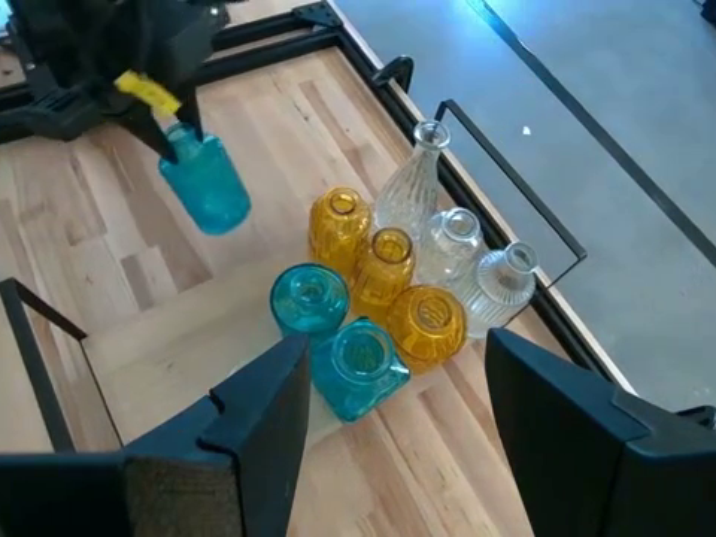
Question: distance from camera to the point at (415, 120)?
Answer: 68.9 cm

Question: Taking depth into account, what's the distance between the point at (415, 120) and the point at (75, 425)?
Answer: 55.7 cm

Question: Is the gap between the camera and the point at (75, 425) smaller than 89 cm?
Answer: Yes

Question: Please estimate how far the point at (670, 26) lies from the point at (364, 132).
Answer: 242.9 cm

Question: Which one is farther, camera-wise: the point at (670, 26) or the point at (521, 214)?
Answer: The point at (670, 26)

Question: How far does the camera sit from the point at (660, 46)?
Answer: 224.0 cm

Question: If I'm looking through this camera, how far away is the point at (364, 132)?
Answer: 68.3 cm

